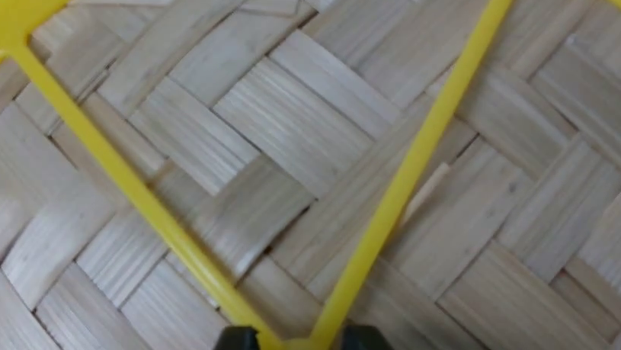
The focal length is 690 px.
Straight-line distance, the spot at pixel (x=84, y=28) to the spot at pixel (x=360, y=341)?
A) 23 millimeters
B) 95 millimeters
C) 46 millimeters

B) 95 millimeters

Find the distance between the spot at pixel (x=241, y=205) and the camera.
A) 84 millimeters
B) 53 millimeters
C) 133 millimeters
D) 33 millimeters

C) 133 millimeters

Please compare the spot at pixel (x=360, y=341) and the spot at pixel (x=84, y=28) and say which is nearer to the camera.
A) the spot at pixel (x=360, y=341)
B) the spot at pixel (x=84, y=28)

A) the spot at pixel (x=360, y=341)

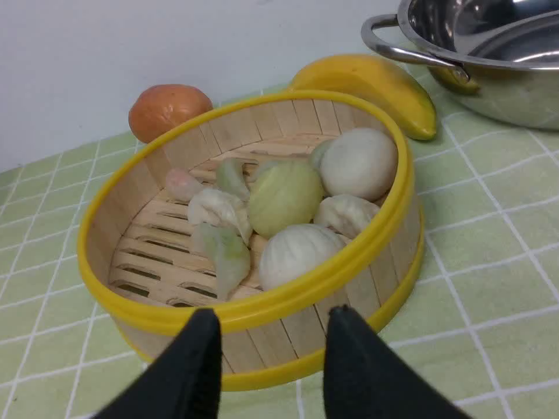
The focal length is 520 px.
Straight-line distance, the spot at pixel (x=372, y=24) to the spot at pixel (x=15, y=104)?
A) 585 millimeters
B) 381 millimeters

B) 381 millimeters

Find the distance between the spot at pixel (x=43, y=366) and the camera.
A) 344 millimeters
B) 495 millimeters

A) 344 millimeters

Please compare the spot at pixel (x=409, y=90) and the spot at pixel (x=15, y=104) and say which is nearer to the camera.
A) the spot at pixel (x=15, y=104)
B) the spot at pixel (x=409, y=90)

B) the spot at pixel (x=409, y=90)

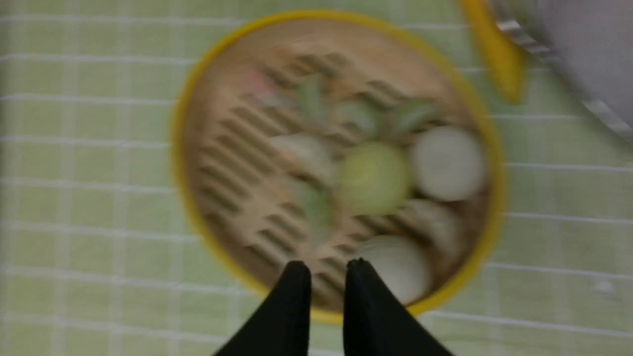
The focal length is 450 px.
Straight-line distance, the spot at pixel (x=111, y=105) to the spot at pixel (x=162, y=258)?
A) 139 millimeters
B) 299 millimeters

A) 139 millimeters

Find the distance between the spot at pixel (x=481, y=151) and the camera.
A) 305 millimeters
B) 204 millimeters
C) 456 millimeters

A) 305 millimeters

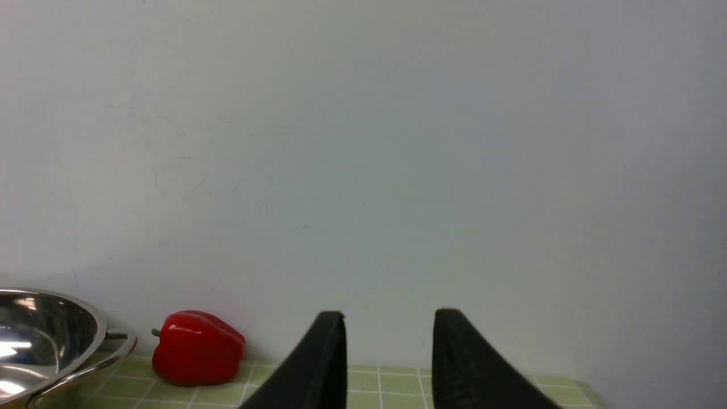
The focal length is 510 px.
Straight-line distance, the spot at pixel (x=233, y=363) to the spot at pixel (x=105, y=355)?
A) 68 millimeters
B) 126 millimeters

B) 126 millimeters

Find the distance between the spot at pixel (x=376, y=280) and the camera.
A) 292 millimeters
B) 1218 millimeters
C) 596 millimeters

C) 596 millimeters

